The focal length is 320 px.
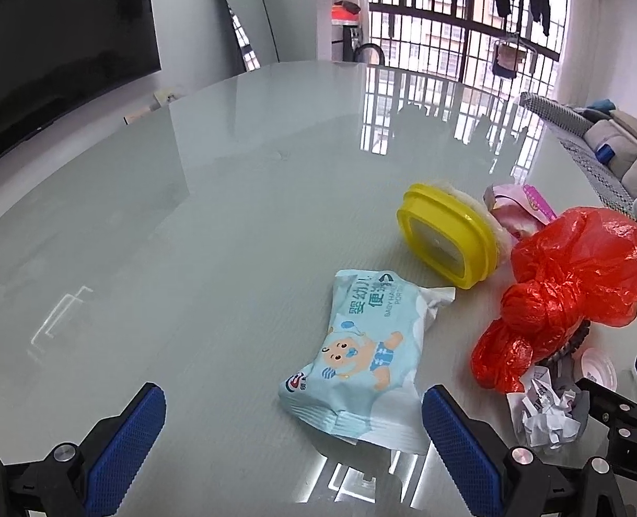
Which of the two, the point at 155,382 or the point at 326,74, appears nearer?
the point at 155,382

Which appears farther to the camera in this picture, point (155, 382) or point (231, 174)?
point (231, 174)

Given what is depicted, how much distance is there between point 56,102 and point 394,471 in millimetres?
1406

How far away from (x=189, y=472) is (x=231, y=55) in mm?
2298

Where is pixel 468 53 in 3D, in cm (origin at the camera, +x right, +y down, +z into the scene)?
(173.0, -238.7, 282.0)

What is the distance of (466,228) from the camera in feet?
0.539

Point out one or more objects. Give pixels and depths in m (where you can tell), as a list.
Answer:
- yellow-lidded tub (446,243)
- red plastic bag (571,287)
- glossy round table (138,240): 0.242 m
- pink wrapper (517,209): 0.192 m

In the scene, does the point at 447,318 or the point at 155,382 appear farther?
the point at 447,318

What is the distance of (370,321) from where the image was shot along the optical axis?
0.516 ft

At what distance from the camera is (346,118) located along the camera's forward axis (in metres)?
0.456

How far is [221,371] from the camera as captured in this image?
0.161 metres

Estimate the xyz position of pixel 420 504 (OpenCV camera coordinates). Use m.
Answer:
(0.050, 0.110, 0.110)

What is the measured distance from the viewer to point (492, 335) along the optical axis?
149 millimetres

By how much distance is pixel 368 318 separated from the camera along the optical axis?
0.521ft

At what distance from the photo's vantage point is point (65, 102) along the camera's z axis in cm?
83.5

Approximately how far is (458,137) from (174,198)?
40.4 cm

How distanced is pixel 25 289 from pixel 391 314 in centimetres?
30.3

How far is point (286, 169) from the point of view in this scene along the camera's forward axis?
1.067ft
